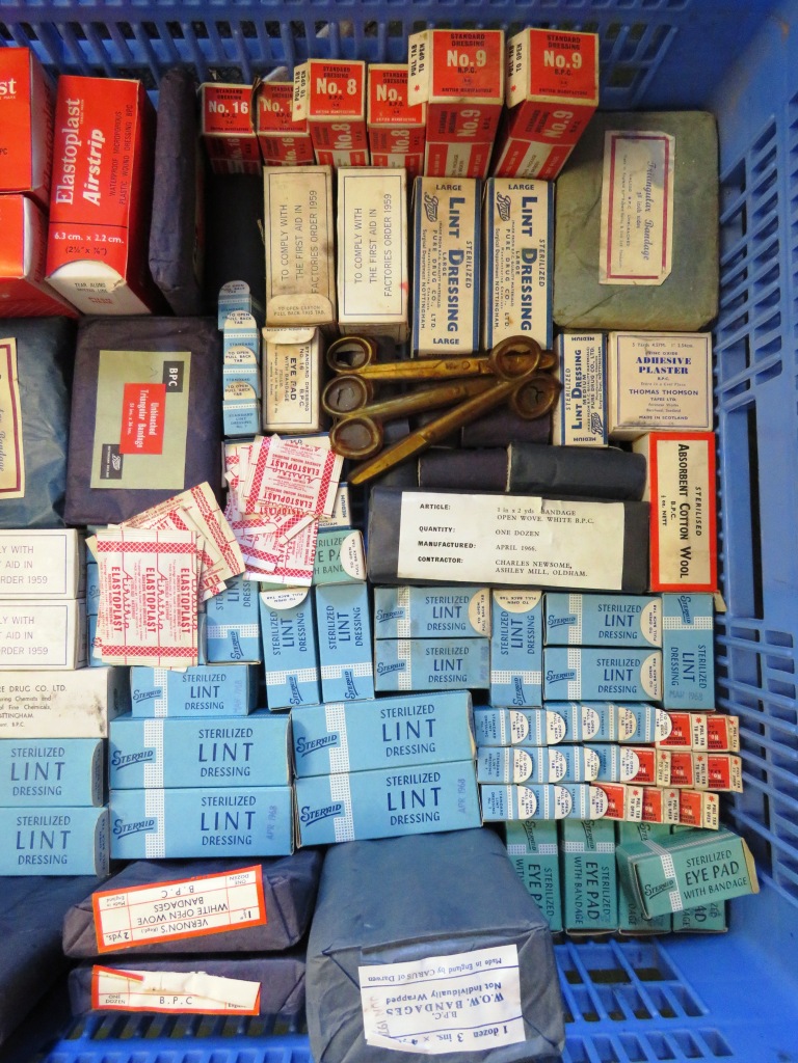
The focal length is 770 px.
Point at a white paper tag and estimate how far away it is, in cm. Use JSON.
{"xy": [512, 540], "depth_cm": 43.8}
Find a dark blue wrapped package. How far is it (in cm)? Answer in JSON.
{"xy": [246, 938], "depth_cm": 37.0}
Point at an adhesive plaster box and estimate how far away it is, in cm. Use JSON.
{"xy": [102, 195], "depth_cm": 41.2}
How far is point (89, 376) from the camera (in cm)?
44.4
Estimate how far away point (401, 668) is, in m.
0.450
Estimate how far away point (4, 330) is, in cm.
44.4
